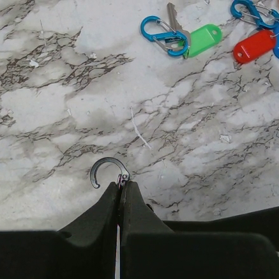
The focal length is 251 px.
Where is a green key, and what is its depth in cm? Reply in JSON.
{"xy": [204, 40], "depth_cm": 24.5}
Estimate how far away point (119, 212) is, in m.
0.100
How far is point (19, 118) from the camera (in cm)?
22.3
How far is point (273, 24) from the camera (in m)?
0.255
